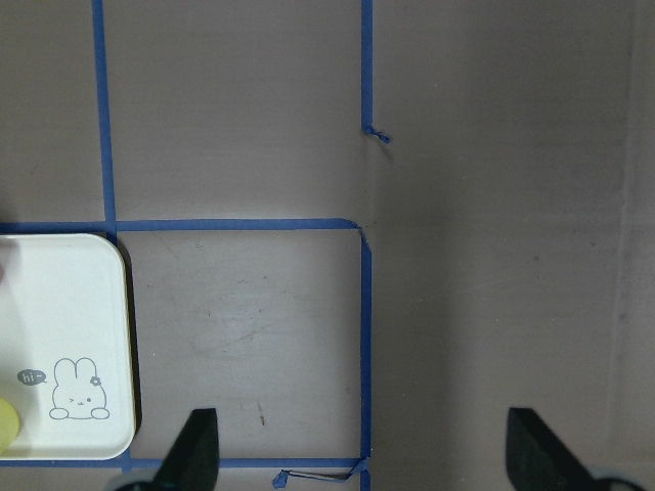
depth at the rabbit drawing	46.6 centimeters
